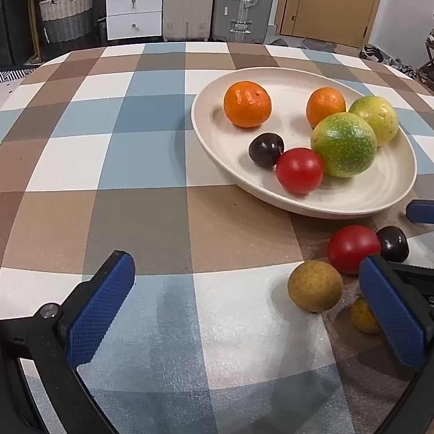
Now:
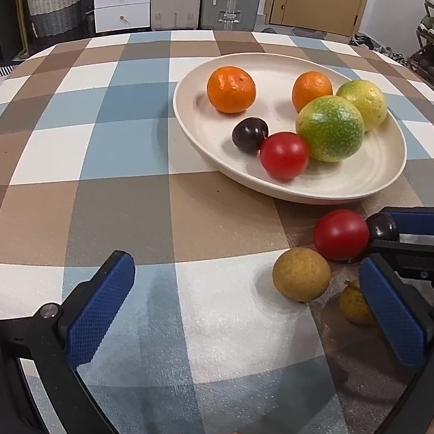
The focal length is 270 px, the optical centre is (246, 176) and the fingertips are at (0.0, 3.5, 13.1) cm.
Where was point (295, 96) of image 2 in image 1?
[310, 111]
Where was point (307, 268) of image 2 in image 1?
[321, 280]
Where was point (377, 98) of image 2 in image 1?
[389, 114]
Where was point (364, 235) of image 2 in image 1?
[376, 250]
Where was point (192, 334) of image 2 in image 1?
[209, 342]
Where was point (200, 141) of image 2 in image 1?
[218, 155]
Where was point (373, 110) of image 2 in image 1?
[385, 125]
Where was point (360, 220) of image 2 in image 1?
[372, 234]
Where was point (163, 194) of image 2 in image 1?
[181, 206]
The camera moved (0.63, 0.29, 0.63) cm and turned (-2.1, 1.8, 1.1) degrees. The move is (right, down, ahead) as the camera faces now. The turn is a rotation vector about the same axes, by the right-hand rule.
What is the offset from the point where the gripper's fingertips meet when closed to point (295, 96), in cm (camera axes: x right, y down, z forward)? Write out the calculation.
Same point in image 1: (310, 111)
Lens distortion: small
Corrected for the turn = (310, 111) rotated by (2.1, -1.8, -1.1) degrees = (300, 100)
Disparity in x = 300 - 295 = 5 px, too small to triangulate
Estimated depth ≈ 26.6 cm
Right of the camera ≈ 5.1 cm
Down from the camera ≈ -8.2 cm
From the fingertips = (right, down, depth) - fingertips = (5.1, -8.2, 26.6) - (0.0, 3.5, 13.1) = (5.1, -11.7, 13.5) cm
Between the fingers? no
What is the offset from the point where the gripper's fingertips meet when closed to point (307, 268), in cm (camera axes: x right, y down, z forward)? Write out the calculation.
Same point in image 1: (321, 280)
Lens distortion: too large to triangulate
Estimated depth ≈ 14.0 cm
Right of the camera ≈ 3.4 cm
Down from the camera ≈ 5.1 cm
From the fingertips = (right, down, depth) - fingertips = (3.4, 5.1, 14.0) - (0.0, 3.5, 13.1) = (3.4, 1.6, 0.9) cm
Between the fingers? maybe
